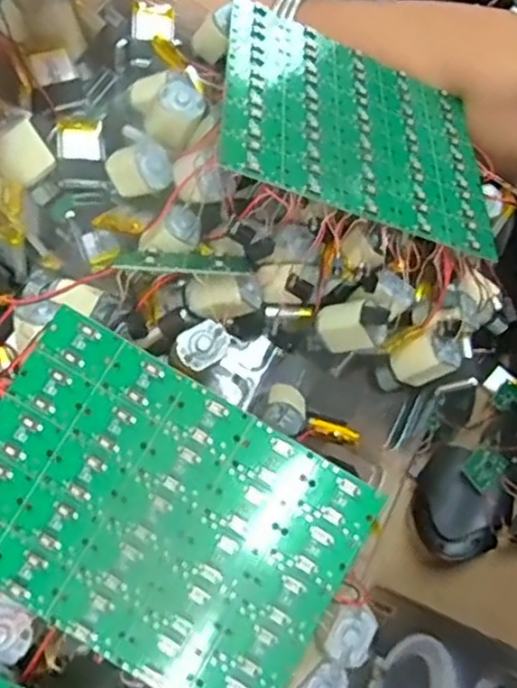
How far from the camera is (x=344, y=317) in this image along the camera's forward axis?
297mm

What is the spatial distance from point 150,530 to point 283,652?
0.059m

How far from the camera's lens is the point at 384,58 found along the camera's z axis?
34.8 centimetres

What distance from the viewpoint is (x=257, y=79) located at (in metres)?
0.281

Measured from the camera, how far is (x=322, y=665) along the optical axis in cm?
25.9

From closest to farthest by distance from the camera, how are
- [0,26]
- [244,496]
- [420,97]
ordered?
[244,496] < [0,26] < [420,97]

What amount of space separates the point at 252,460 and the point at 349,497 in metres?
0.035

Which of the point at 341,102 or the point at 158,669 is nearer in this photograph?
the point at 158,669

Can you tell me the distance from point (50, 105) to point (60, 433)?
0.148 metres

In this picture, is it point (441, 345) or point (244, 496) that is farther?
point (441, 345)

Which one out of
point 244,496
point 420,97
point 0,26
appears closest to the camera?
point 244,496

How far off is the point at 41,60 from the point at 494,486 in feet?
1.023

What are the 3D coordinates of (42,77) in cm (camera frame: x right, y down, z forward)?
(-9.5, -11.8, 30.6)

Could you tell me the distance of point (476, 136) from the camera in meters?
0.350

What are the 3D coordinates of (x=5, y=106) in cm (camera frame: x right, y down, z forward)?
(-10.8, -10.2, 30.1)

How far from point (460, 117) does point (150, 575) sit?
25.3cm

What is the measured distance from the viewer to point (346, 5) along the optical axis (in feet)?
1.158

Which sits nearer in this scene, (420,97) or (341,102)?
(341,102)

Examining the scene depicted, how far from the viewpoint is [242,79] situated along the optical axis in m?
0.278

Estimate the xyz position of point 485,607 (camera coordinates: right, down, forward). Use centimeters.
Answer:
(12.4, 14.2, 38.7)

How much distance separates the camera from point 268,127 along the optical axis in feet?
0.887

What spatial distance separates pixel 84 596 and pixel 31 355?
8.2 centimetres

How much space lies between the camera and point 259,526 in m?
0.243
